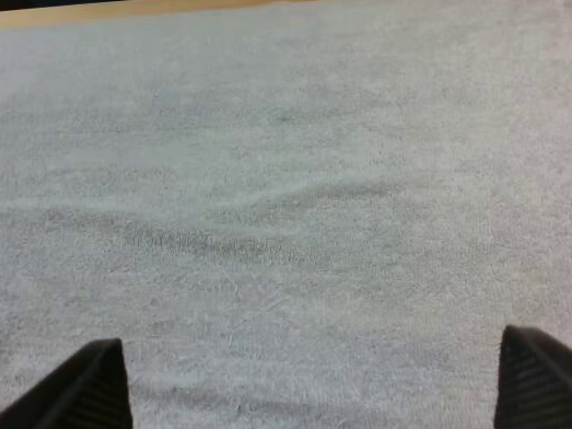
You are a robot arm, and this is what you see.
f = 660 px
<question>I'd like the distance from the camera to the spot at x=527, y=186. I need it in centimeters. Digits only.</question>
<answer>44.8</answer>
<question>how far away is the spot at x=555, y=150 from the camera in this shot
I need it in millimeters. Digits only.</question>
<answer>468</answer>
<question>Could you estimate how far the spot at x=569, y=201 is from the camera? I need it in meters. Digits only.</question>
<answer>0.431</answer>
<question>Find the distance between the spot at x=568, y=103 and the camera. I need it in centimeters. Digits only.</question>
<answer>50.2</answer>
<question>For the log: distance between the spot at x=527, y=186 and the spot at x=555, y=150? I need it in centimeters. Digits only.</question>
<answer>4.1</answer>
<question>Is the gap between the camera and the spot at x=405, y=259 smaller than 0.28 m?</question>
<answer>no</answer>
